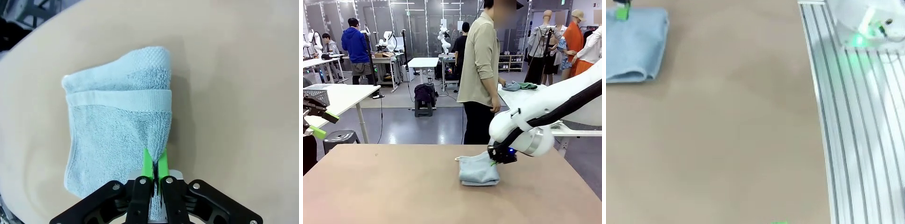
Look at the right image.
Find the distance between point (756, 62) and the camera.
641 millimetres.
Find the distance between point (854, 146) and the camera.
711 millimetres.
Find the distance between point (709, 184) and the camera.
506 millimetres.
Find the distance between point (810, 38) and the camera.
877 millimetres.
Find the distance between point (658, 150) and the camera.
534 millimetres.
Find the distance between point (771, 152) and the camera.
541 millimetres.
